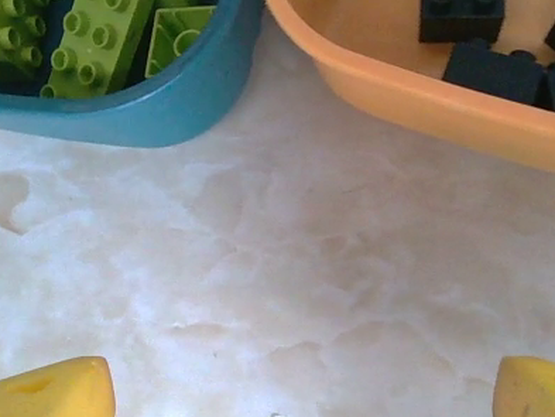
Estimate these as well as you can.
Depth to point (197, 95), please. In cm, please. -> 19.0
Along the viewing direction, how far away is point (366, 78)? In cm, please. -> 15.9
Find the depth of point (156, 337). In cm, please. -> 21.9
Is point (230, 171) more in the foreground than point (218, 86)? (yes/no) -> no
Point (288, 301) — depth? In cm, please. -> 21.2
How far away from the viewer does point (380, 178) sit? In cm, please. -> 21.7
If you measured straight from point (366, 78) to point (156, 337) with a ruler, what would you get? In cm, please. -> 12.8
